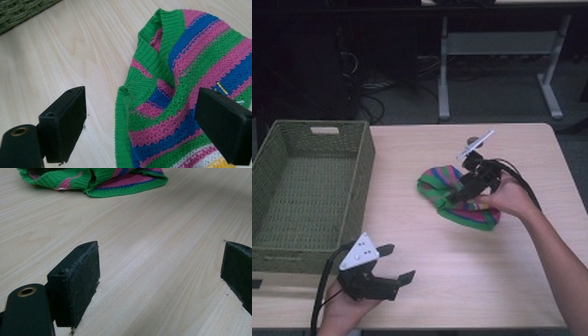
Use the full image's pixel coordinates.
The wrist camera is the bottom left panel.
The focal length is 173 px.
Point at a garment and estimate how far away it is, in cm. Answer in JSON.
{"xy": [93, 169], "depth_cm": 24.1}
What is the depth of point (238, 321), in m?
0.159
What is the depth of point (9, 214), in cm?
21.0
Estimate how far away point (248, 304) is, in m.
0.080
